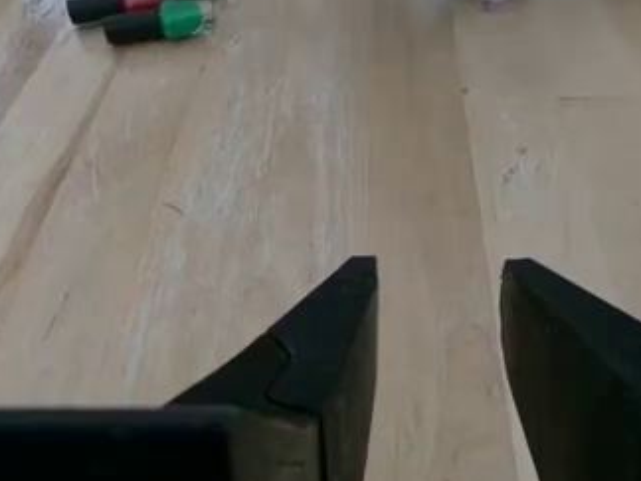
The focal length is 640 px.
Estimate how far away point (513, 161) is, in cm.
29.1
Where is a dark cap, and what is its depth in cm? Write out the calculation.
Pixel: (90, 8)
Edges: (68, 12), (120, 3)
Size in pixels = sqrt((120 - 68)^2 + (12 - 3)^2) = 53 px
Actual size: about 3.1 cm
Distance = focal length * actual size / size in pixels = 640 * 3.1 / 53 = 37.4 cm
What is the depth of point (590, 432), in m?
0.071
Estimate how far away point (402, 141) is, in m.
0.302
